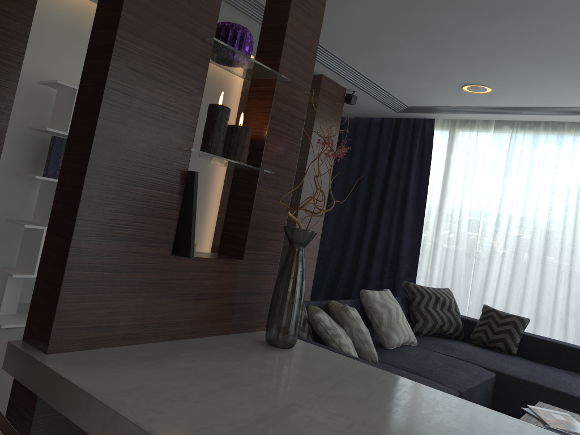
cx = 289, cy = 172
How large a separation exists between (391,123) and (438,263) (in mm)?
1756

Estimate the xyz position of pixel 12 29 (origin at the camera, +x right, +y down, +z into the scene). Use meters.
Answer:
(-1.16, -0.60, 2.09)

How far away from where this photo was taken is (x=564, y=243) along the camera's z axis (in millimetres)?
4865

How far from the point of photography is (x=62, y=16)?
13.0 feet

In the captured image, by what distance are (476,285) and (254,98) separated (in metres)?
4.49

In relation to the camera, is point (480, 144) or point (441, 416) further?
point (480, 144)

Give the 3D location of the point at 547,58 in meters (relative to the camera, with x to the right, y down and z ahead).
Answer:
(1.81, -0.81, 3.51)

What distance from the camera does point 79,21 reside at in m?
4.08

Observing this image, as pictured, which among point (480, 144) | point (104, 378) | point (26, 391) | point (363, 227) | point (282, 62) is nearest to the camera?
point (104, 378)

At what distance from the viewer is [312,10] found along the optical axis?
1.64 meters

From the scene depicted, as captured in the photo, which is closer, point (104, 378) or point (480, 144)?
point (104, 378)

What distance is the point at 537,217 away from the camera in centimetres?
504

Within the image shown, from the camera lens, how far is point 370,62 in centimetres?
427

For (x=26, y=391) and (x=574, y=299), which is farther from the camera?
(x=574, y=299)

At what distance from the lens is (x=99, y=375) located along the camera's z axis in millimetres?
973

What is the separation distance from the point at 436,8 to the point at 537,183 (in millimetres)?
2841

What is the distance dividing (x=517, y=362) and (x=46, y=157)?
4.05 m

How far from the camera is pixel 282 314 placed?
586 cm

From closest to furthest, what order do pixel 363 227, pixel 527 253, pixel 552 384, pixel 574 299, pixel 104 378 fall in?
1. pixel 104 378
2. pixel 552 384
3. pixel 574 299
4. pixel 527 253
5. pixel 363 227

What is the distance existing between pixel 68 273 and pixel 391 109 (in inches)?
198

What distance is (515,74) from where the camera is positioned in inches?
155

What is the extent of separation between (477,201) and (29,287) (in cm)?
439

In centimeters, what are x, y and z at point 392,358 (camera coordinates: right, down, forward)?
(70, 127, 341)
